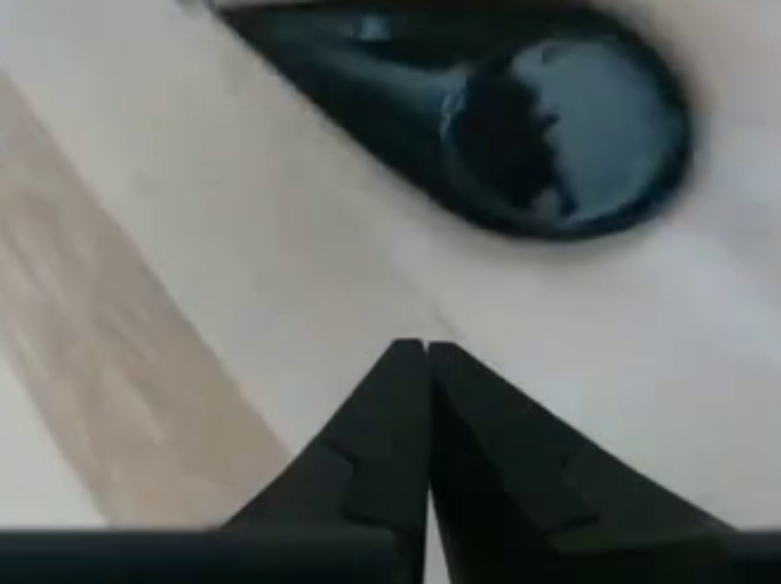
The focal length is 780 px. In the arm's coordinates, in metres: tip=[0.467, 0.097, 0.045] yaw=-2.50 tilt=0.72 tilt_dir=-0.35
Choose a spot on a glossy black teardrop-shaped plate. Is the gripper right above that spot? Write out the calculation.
Glossy black teardrop-shaped plate: at (507, 109)
Spot straight below the gripper: (514, 384)
Error right in the picture ≈ 0.001 m
Error up in the picture ≈ 0.055 m
Picture right, in the arm's axes = (cos(yaw), sin(yaw)) = (cos(-2.50), sin(-2.50)) = (-0.801, -0.598)
Picture up, in the arm's axes = (-sin(yaw), cos(yaw)) = (0.598, -0.801)
Move = error right × picture right + error up × picture up = 0.001 × (-0.801, -0.598) + 0.055 × (0.598, -0.801) = (0.032, -0.045) m
New position = tip + move = (0.467, 0.097) + (0.032, -0.045) = (0.499, 0.052) m
Distance to move = √(0.032² + (-0.045)²) = 0.055 m
Lined up (within 0.02 m)? 0.055 ≥ 0.02, so no
